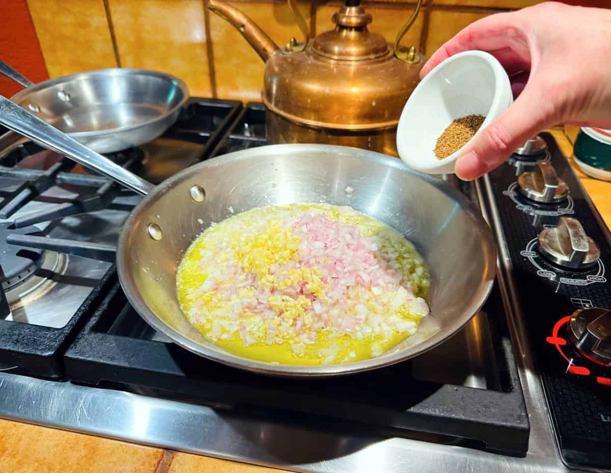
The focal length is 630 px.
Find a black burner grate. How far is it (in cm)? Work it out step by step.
Pixel: (329, 397)
Edges: (68, 350), (526, 415)
Size in pixels = √((526 − 68)² + (415 − 350)²) = 463 px
True size ≈ 26.6 cm
Distance from the camera = focal length × true size ÷ size in pixels = 630 × 26.6 ÷ 463 = 36.2 cm
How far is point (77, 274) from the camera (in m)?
0.468
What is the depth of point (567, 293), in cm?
42.6
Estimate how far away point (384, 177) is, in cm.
50.3
